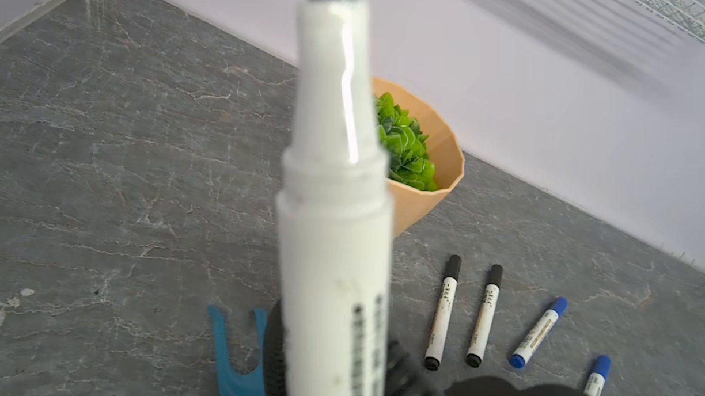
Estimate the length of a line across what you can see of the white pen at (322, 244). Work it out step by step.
True span ≈ 1.5 cm
Opposite edges: (279, 247), (391, 240)
Span in the image = sqrt((391 - 279)^2 + (247 - 240)^2) = 112 px
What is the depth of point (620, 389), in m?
0.444
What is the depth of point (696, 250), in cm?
70.0
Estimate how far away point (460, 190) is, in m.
0.543
